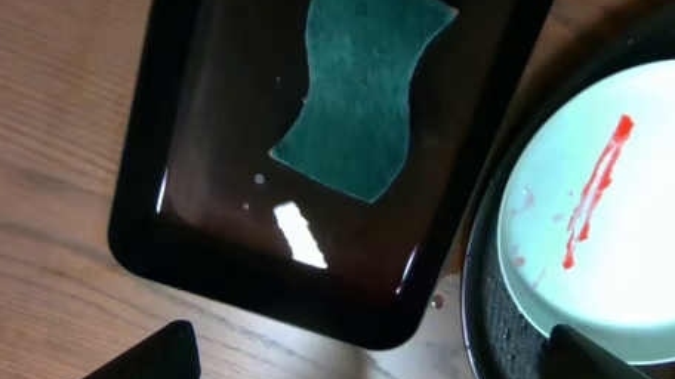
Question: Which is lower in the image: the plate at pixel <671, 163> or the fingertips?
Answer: the fingertips

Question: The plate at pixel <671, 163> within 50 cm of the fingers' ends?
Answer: yes

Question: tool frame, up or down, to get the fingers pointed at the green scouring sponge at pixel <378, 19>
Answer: up

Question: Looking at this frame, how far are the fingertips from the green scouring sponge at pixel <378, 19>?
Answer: 18.8 cm

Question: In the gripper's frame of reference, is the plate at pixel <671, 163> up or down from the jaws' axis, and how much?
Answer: down by 4.4 cm

